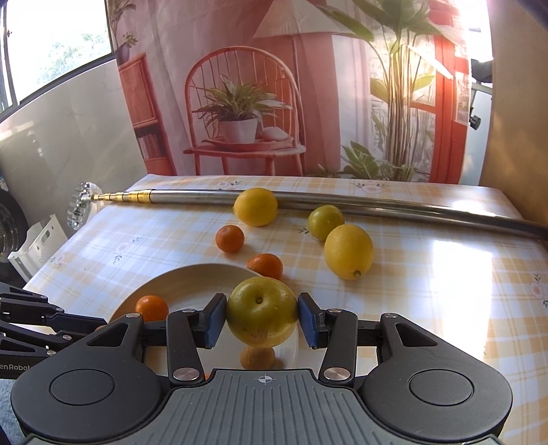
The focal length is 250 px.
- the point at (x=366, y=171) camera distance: 0.716m.
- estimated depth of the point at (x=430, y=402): 0.040m.
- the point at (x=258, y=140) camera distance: 0.798m.
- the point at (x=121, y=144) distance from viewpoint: 1.155m.
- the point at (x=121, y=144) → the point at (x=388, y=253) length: 1.359m.
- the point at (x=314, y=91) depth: 0.631m.
